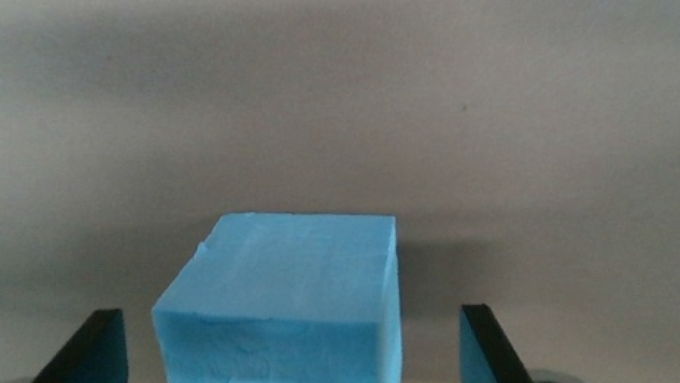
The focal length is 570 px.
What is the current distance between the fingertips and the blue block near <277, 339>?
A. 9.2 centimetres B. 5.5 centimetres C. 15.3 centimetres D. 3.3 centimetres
D. 3.3 centimetres
